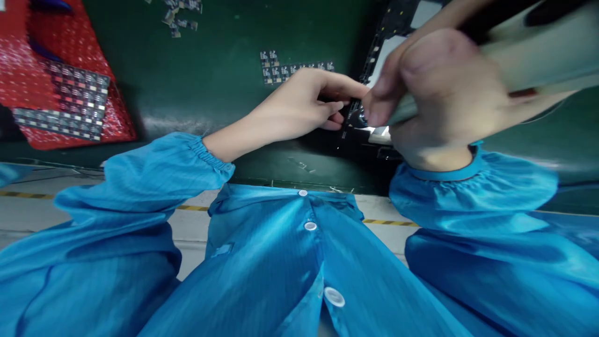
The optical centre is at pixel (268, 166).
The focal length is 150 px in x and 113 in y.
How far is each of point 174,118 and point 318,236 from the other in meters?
0.31

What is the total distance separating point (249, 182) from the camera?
232 millimetres

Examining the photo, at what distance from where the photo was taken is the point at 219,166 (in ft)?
0.53

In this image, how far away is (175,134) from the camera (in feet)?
0.54

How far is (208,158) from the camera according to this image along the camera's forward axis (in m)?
0.14

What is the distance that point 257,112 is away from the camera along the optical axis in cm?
13.8

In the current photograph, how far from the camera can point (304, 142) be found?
21.5cm

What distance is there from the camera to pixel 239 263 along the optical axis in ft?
0.56

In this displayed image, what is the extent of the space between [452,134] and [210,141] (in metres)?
0.17

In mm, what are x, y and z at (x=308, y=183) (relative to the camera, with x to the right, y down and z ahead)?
(65, 37, 237)

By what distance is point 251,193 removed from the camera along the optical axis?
372 millimetres

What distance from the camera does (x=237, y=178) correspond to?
231mm

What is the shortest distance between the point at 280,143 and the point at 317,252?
205mm

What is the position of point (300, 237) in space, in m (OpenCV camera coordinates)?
(0.049, 0.143, 0.222)

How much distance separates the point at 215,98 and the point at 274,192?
0.28m

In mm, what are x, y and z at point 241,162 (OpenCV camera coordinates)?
(-41, -8, 222)
